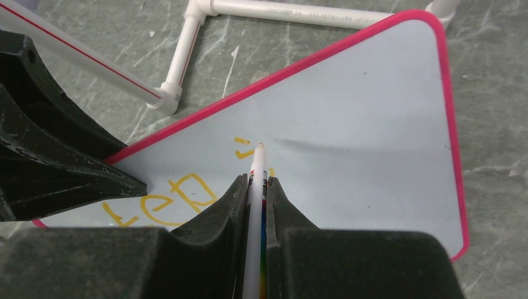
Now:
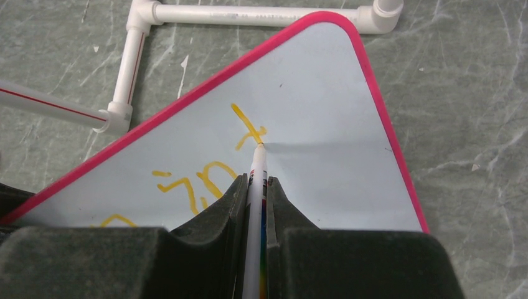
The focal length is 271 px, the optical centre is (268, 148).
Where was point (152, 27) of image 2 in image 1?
[207, 17]
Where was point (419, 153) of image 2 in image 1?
hidden
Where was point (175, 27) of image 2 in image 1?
[228, 19]
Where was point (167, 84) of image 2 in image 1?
[216, 71]
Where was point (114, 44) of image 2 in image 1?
[169, 31]
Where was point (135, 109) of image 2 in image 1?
[184, 92]
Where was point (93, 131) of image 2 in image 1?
[144, 107]
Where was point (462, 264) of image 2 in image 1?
[493, 265]
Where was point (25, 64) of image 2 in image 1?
[85, 43]
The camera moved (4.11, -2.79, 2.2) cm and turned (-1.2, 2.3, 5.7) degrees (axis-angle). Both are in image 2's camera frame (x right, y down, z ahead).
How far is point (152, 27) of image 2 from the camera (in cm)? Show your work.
Same point in image 1: (207, 17)
Lens distortion: small
With the camera's turn undone = (207, 17) rotated by (1.2, -2.3, -5.7) degrees = (181, 16)
Disparity in x = 181 − 152 = 29 px
Pixels from centre = 181 − 268 = -87 px
Depth = (focal length × move right − pixels from centre × move ahead) / disparity = (271 × 4.11 − (-87) × 2.2) / 29 = (1113.81 − (-191.4)) / 29 = 1305.21 / 29 = 45.0 cm
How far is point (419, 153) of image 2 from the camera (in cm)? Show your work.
Same point in image 1: hidden, so can't triangulate
Estimated depth ≈ 32.7 cm
